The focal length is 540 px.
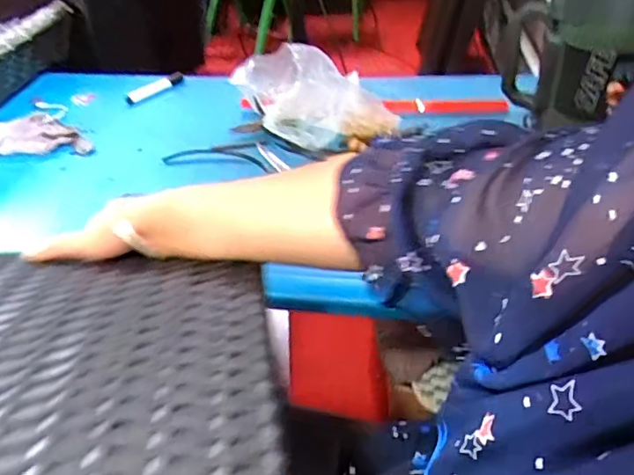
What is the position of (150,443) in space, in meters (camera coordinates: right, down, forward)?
(-0.085, 0.105, 0.273)

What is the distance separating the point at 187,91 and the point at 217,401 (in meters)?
0.930

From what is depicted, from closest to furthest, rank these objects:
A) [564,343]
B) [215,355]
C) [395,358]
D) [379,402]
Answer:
[564,343]
[215,355]
[395,358]
[379,402]

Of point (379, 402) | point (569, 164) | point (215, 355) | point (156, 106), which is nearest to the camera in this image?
point (569, 164)

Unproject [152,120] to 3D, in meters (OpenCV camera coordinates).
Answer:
(-0.315, -0.225, 1.027)

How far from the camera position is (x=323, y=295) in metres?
0.639

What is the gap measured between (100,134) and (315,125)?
1.338 feet

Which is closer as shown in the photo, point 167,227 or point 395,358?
point 167,227

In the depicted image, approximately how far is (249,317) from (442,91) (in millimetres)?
874

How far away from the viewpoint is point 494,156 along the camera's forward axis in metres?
0.318

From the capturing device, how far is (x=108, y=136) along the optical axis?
990 millimetres

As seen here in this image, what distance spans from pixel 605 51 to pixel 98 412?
0.580m

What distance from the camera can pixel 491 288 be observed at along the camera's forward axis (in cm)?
28.3

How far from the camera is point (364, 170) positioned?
38.4cm

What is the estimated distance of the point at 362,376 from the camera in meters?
1.186

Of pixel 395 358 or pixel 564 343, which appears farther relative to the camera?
pixel 395 358

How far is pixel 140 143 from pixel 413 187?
732mm

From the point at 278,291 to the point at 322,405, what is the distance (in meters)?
0.692

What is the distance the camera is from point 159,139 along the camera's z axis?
0.964 metres

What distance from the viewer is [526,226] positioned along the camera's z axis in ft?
0.882

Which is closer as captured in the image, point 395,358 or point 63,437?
point 63,437

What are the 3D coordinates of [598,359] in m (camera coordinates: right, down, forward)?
(0.108, 0.047, 0.205)

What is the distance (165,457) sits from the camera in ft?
0.865
